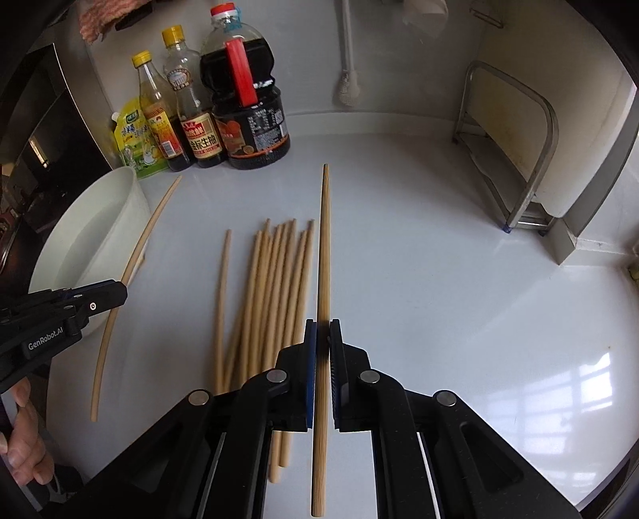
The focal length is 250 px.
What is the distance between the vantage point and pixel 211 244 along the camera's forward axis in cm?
26.3

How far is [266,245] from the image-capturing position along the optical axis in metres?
0.244

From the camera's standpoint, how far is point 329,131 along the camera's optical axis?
368 millimetres

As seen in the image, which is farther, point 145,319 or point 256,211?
point 256,211

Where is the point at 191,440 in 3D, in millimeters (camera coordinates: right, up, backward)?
(-33, -43, -45)

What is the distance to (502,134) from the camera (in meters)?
0.209

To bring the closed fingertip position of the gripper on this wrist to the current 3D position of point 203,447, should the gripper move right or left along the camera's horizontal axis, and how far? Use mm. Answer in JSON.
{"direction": "left", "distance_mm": 32}

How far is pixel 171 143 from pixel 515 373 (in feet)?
1.815

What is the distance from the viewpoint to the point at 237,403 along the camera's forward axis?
0.059 metres

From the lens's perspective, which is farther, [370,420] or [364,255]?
[364,255]

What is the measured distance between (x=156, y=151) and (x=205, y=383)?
44.0cm

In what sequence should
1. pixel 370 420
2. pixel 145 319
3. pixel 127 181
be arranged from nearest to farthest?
pixel 370 420
pixel 145 319
pixel 127 181

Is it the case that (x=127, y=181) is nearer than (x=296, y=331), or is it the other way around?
(x=296, y=331)

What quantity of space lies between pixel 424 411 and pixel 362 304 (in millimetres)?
149

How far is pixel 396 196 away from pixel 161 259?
0.987 feet

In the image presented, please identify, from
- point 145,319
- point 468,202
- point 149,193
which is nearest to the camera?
point 145,319

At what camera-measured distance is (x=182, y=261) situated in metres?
0.255

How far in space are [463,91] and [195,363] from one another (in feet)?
1.716

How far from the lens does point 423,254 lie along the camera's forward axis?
9.05 inches

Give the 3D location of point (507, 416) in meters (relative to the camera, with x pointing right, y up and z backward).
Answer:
(0.160, -0.124, -0.137)

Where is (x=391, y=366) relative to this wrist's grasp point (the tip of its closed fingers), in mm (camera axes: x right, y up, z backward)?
(54, -38, -49)

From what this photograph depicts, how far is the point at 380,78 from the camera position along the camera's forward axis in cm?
28.4

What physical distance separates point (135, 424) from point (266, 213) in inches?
11.03

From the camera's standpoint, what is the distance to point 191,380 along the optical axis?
182mm

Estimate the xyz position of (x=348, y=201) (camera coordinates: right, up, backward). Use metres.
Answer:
(0.031, 0.082, -0.277)

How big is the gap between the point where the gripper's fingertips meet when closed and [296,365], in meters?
0.049

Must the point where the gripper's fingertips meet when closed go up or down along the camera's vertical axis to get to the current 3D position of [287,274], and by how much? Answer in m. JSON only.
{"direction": "up", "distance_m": 0.035}
